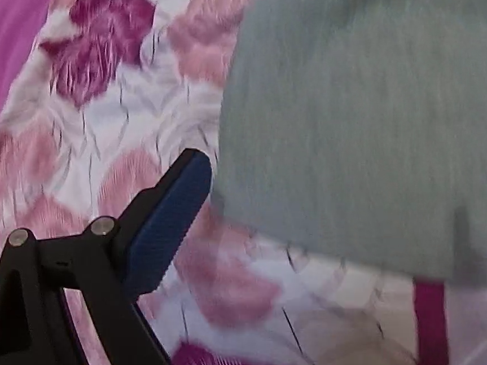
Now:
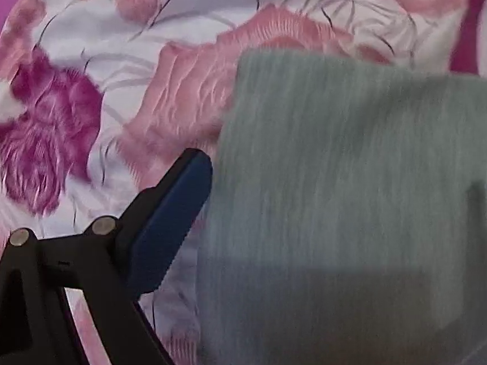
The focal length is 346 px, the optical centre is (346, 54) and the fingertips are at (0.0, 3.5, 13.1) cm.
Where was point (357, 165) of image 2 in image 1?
[344, 33]
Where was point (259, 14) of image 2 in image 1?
out of view
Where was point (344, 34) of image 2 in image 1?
out of view
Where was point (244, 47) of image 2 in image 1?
out of view
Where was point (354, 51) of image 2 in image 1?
out of view
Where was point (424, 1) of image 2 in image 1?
out of view
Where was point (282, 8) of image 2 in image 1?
out of view
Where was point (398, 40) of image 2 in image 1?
out of view
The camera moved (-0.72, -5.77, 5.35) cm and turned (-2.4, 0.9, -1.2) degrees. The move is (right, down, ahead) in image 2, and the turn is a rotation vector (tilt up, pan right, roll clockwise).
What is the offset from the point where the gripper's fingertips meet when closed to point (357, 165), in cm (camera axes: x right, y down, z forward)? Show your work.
Same point in image 1: (344, 33)
Lens distortion: small
Corrected for the turn = (344, 33) rotated by (2.4, -0.9, 1.2) degrees = (339, 18)
Parallax in y = 18 − 165 = -147 px
Pixels from centre = 18 − 54 = -36 px
Depth = (focal length × move down − pixels from centre × move ahead) / parallax = (346 × (-5.77) − (-36) × 5.35) / (-147) = (-1996.42 − (-192.6)) / (-147) = -1803.82 / (-147) = 12.3 cm
Right of the camera ≈ 0.4 cm
Down from the camera ≈ 4.1 cm
Offset = (right, down, depth) − fingertips = (0.4, 4.1, 12.3) − (0.0, 3.5, 13.1) = (0.4, 0.6, -0.8) cm
Between the fingers? yes
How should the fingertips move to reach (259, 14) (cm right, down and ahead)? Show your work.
Same point in image 1: out of view, so can't triangulate
Depth ≈ 14.5 cm
Right of the camera = (x − centre x) × depth / focal length = (259 − 346) × 14.5 / 346 = -3.6 cm
Down from the camera = (y − centre y) × depth / focal length = (14 − 54) × 14.5 / 346 = -1.7 cm
Offset = (right, down, depth) − fingertips = (-3.6, -1.7, 14.5) − (0.0, 3.5, 13.1) = (-3.6, -5.2, 1.4) cm
Between the fingers? no
